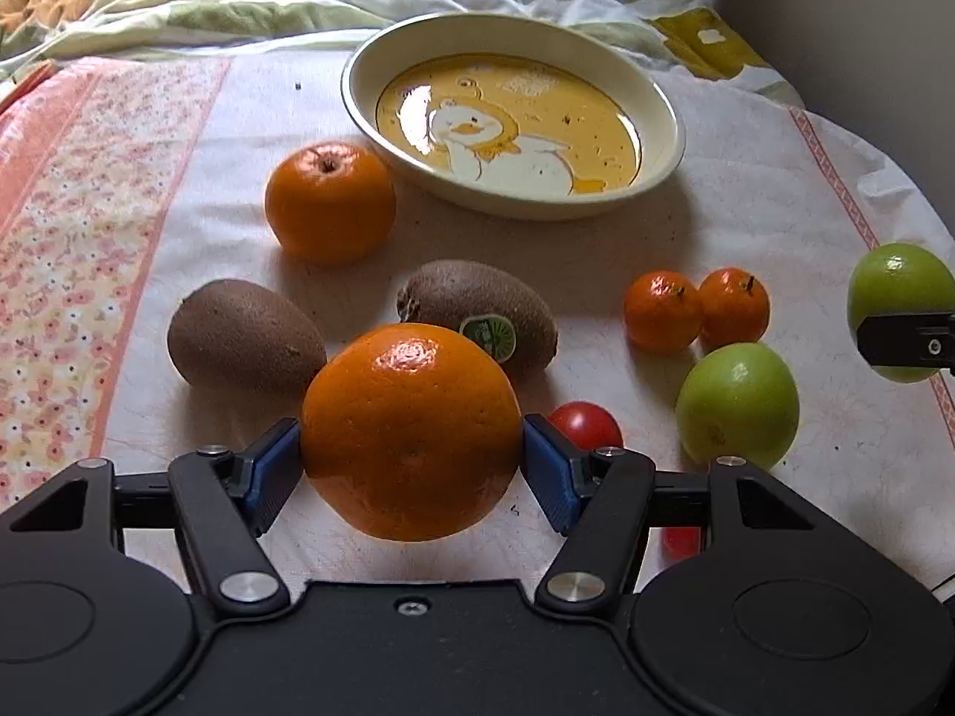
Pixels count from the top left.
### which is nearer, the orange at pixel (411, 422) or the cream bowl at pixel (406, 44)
The orange sits closer.

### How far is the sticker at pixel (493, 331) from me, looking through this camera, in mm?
194 mm from the camera.

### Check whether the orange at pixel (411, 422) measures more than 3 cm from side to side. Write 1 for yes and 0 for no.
1

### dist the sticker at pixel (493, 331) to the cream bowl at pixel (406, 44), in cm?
About 23.6 cm.

